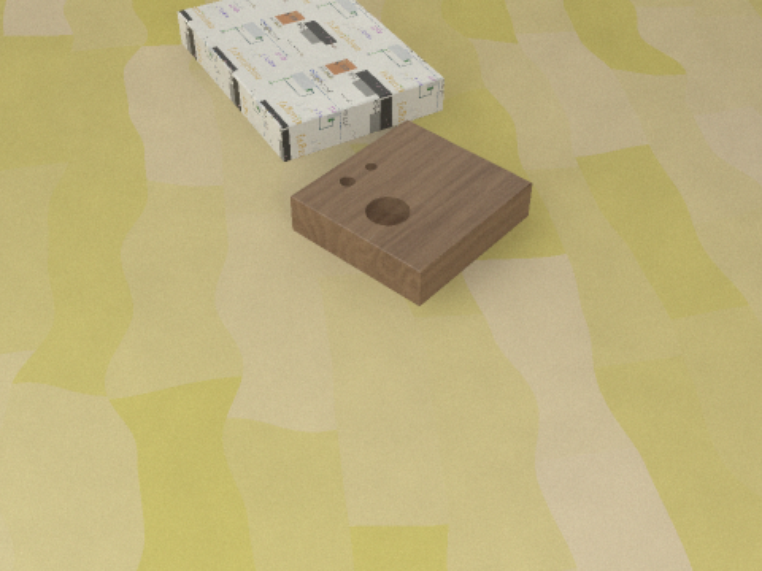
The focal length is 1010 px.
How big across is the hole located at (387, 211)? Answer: 2.1 cm
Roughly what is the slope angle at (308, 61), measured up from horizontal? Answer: 0 deg
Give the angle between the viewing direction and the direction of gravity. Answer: 46 deg
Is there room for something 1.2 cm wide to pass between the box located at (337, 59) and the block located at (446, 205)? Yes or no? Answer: Yes
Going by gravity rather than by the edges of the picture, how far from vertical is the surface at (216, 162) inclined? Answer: 90 deg
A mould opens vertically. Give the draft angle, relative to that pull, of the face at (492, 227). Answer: 1 deg
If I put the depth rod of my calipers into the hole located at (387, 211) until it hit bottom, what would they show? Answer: 1.0 cm
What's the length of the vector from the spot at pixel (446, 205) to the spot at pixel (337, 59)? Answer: 13.7 cm
